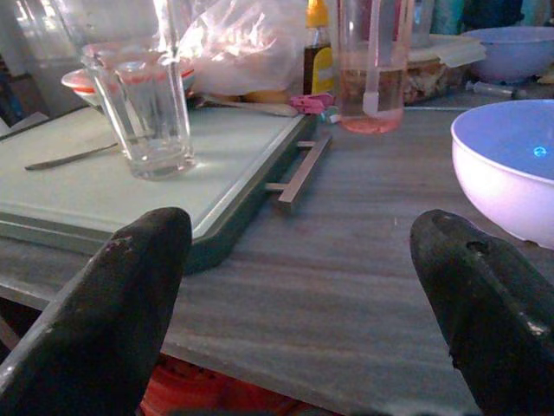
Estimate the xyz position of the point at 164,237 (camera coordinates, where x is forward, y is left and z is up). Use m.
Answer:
(0.082, 0.027, -0.006)

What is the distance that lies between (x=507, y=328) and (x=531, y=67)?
53.2 cm

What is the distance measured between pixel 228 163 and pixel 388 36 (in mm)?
191

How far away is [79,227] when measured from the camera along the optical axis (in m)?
0.240

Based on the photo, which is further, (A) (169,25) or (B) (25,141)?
(B) (25,141)

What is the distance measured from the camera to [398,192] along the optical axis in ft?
0.885

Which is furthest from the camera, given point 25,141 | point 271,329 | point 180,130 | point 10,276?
point 25,141

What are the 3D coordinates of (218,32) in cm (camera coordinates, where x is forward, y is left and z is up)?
(43.8, 7.8, 22.1)

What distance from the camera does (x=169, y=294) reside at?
0.086 metres

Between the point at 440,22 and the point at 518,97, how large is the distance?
0.712 ft

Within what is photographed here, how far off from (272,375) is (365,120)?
0.948ft

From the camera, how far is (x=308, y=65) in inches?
17.22

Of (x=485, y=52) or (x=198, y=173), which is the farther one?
(x=485, y=52)

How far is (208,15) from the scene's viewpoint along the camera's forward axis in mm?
452

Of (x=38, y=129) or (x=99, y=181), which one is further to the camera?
(x=38, y=129)

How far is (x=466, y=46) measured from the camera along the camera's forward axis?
41.0cm

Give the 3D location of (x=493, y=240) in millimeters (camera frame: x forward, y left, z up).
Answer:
(76, -46, -7)

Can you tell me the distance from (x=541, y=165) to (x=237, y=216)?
0.212 metres

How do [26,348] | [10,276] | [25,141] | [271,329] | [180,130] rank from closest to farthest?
[26,348] < [271,329] < [10,276] < [180,130] < [25,141]

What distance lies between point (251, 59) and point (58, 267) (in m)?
0.303

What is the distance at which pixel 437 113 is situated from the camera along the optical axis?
0.407 m

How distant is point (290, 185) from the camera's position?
271 mm

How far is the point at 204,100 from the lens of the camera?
1.454ft
